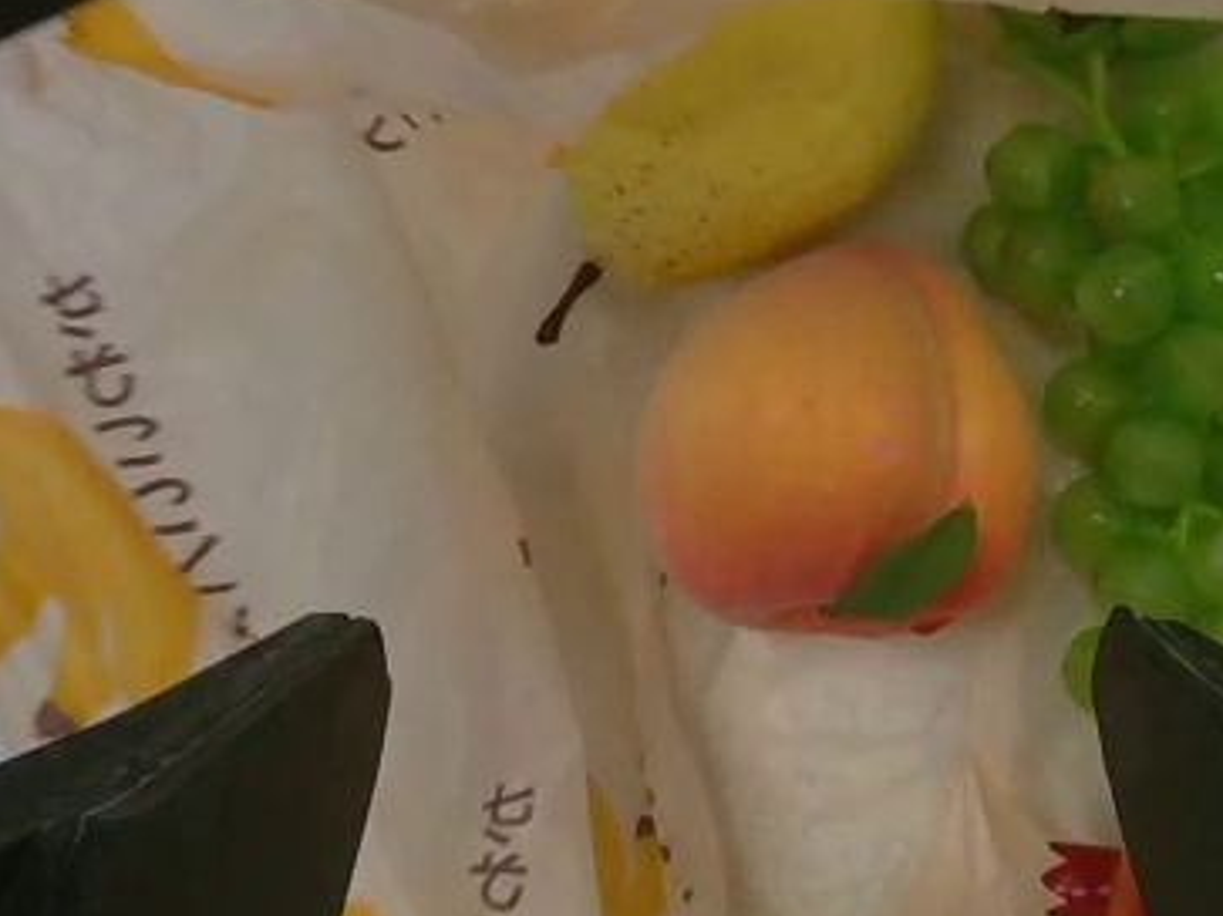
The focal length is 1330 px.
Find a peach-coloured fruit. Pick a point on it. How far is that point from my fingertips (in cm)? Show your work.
Where the fingertips would meet: pixel (714, 628), depth ≈ 14.9 cm
Peach-coloured fruit: pixel (833, 442), depth ≈ 22.6 cm
Ahead = object depth - fingertip depth = 22.6 - 14.9 = 7.7 cm
Right of the fingertips ≈ 1.9 cm
Down from the fingertips ≈ -2.2 cm
Distance = √(ahead² + right² + down²) = √(7.7² + 1.9² + (-2.2)²) = 8.2 cm
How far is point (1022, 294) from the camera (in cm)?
27.4
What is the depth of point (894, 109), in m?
0.260
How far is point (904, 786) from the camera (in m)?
0.289
